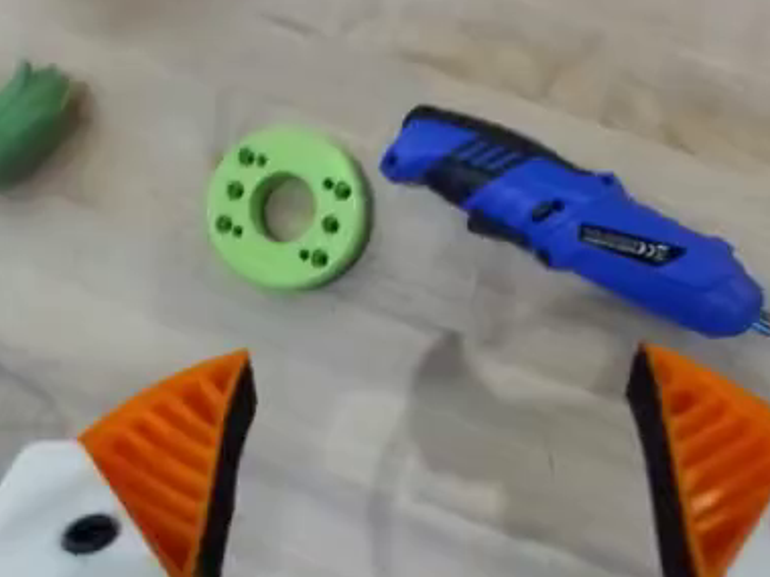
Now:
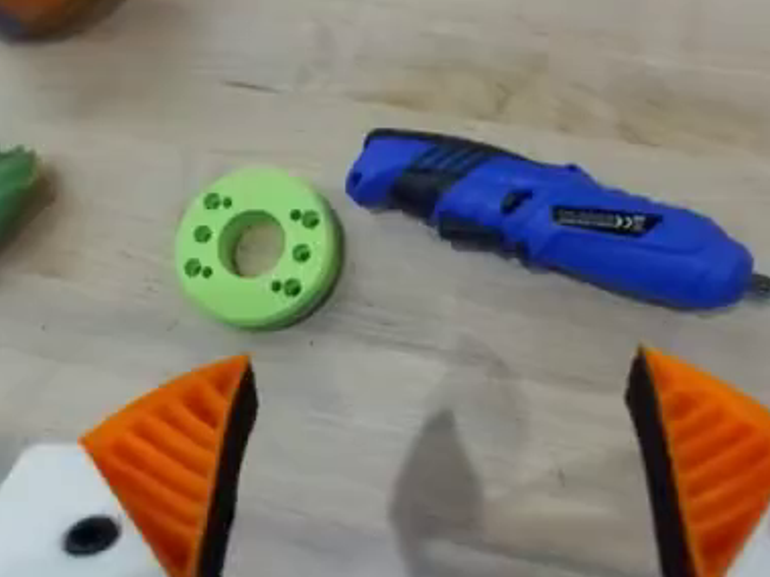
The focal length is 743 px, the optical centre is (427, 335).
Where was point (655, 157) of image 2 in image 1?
[692, 167]
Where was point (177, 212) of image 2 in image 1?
[210, 156]
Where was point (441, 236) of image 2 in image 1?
[469, 227]
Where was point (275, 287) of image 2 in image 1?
[303, 255]
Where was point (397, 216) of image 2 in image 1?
[429, 194]
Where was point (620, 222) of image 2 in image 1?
[643, 249]
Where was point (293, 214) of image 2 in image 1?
[326, 182]
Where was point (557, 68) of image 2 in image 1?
[610, 54]
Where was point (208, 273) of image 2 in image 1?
[238, 232]
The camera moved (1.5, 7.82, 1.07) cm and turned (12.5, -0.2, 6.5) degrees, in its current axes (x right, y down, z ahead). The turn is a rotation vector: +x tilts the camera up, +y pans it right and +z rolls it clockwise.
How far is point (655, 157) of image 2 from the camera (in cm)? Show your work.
In image 1: (692, 167)
Lens distortion: small
Corrected for the turn = (692, 167) rotated by (-12.5, 0.2, -6.5) degrees = (676, 303)
Shift in y = 303 − 157 = 146 px
Pixels from centre = 303 − 335 = -32 px
Depth = (focal length × move down − pixels from centre × move ahead) ÷ shift = (743 × 7.82 − (-32) × 1.07) ÷ 146 = (5810.26 − (-34.24)) ÷ 146 = 5844.5 ÷ 146 = 40.0 cm
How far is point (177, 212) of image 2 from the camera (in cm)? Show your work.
In image 1: (210, 156)
Lens distortion: small
Corrected for the turn = (210, 156) rotated by (-12.5, 0.2, -6.5) degrees = (209, 346)
Shift in y = 346 − 212 = 134 px
Pixels from centre = 346 − 335 = 11 px
Depth = (focal length × move down − pixels from centre × move ahead) ÷ shift = (743 × 7.82 − 11 × 1.07) ÷ 134 = (5810.26 − 11.77) ÷ 134 = 5798.49 ÷ 134 = 43.3 cm
